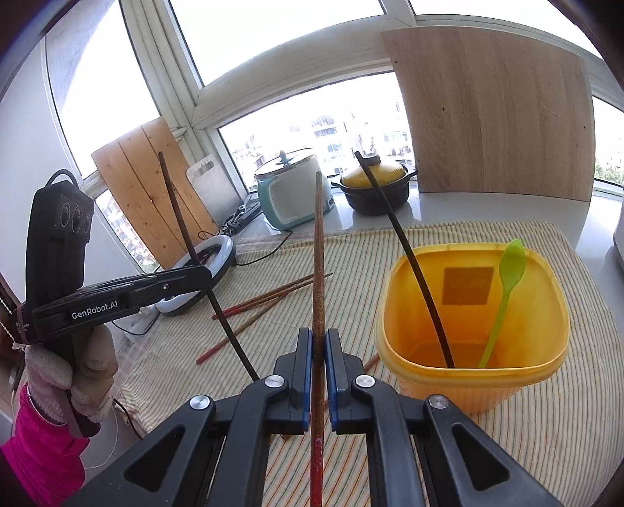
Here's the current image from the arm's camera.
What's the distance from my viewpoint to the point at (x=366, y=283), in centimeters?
37.2 centimeters
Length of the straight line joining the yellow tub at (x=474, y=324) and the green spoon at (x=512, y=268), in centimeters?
8.7 centimeters
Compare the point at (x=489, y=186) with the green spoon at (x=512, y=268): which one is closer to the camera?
The green spoon at (x=512, y=268)
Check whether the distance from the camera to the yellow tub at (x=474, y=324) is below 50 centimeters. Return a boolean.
True
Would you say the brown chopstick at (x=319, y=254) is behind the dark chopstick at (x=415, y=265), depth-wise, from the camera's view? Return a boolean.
False
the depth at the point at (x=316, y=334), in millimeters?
119 millimeters
